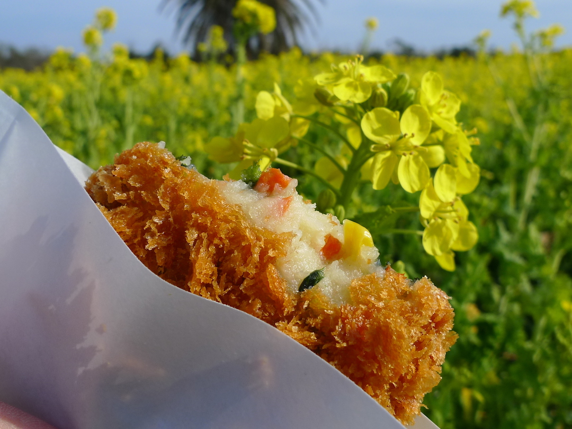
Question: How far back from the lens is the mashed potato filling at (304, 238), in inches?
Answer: The camera is 5.5 inches from the mashed potato filling at (304, 238).

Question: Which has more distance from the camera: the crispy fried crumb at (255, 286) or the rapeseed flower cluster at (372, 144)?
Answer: The rapeseed flower cluster, by depth.

